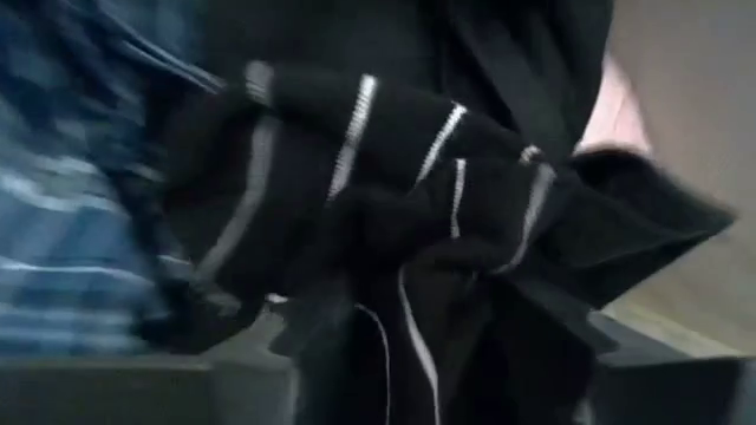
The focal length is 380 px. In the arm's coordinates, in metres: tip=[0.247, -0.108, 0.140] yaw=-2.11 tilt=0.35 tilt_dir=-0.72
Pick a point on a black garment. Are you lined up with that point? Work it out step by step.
Black garment: pixel (390, 224)
Spot straight below the gripper: (418, 278)
Offset right in the image ≈ -0.009 m
Offset up in the image ≈ 0.015 m
Image right, in the arm's axes = (cos(yaw), sin(yaw)) = (cos(-2.11), sin(-2.11)) = (-0.513, -0.858)
Image up, in the arm's axes = (-sin(yaw), cos(yaw)) = (0.858, -0.513)
Move = offset right · image right + offset up · image up = -0.009 · (-0.513, -0.858) + 0.015 · (0.858, -0.513) = (0.017, 0.000) m
Target = tip + move = (0.247, -0.108) + (0.017, 0.000) = (0.264, -0.108) m
Length of the move = √(0.017² + 0.000²) = 0.017 m
Lined up (within 0.02 m)? 0.017 < 0.02, so yes
